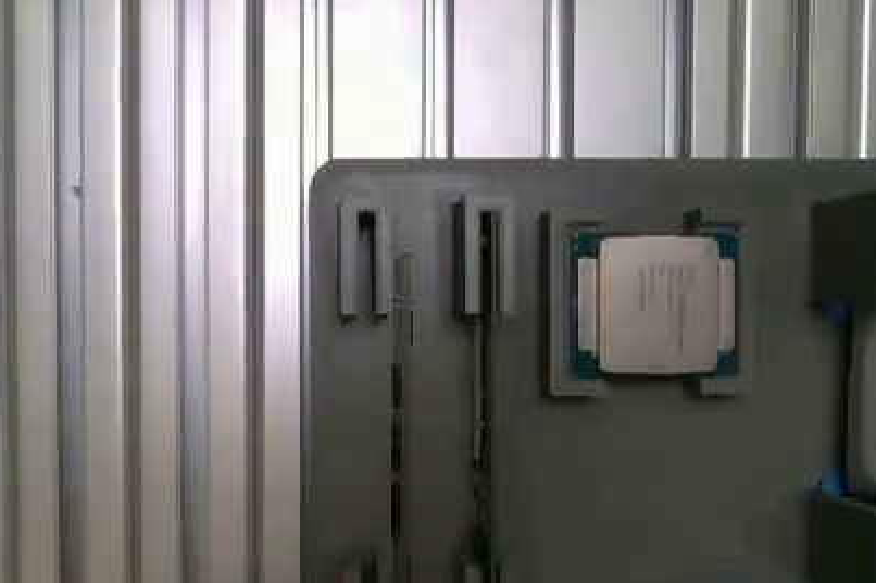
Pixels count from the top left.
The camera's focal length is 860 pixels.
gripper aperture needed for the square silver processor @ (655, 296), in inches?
2.0 in
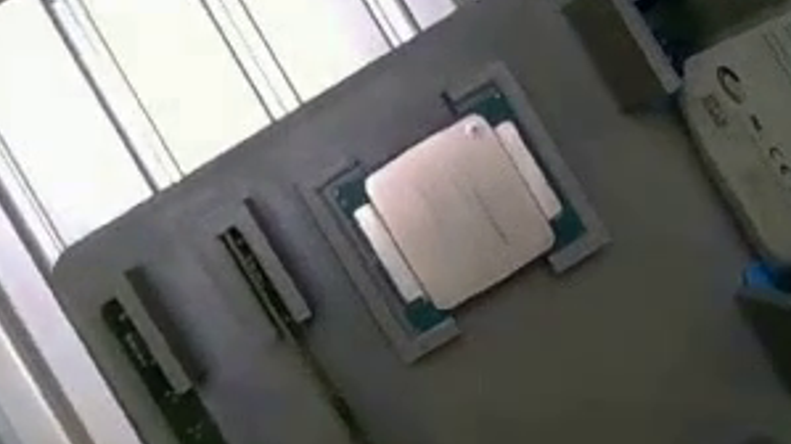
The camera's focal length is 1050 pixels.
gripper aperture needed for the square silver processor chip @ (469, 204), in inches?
1.9 in
